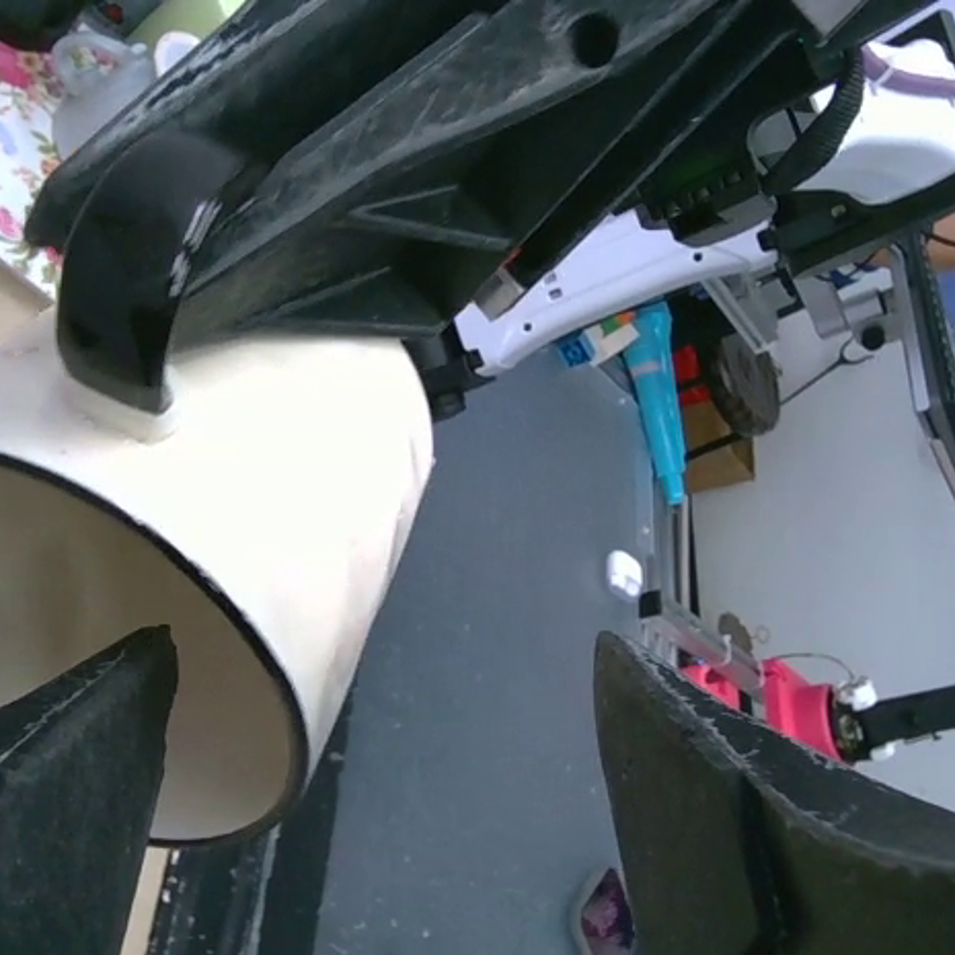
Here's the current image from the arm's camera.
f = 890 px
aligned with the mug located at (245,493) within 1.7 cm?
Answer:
no
